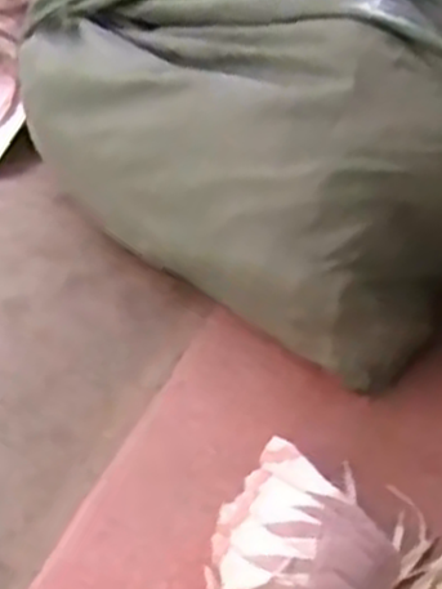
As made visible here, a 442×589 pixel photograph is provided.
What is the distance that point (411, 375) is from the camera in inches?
50.80

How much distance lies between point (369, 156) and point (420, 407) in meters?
0.324

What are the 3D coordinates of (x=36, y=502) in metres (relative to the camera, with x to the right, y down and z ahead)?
(-0.229, 0.258, 1.217)

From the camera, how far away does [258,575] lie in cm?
89.8

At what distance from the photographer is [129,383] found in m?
1.296

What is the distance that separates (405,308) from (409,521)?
259 mm

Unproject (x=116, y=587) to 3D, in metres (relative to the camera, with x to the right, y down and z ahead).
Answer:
(-0.113, 0.319, 1.064)

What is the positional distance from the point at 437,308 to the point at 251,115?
1.094 ft

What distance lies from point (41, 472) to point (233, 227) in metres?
0.389

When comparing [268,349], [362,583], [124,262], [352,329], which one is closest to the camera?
[362,583]

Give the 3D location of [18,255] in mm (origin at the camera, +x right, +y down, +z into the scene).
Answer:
(-310, -59, 1527)

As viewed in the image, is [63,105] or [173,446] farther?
[63,105]

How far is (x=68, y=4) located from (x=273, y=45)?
1.056 ft

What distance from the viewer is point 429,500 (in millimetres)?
1187

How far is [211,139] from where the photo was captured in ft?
4.162

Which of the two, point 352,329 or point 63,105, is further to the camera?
point 63,105

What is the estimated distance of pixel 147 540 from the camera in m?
1.107

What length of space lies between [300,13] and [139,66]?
0.707 ft

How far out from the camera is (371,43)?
1226 mm

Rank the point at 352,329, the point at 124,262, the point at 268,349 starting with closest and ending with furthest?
the point at 352,329, the point at 268,349, the point at 124,262

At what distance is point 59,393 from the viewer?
129.0cm

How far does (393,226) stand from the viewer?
116.5cm

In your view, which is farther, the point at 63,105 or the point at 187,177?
the point at 63,105
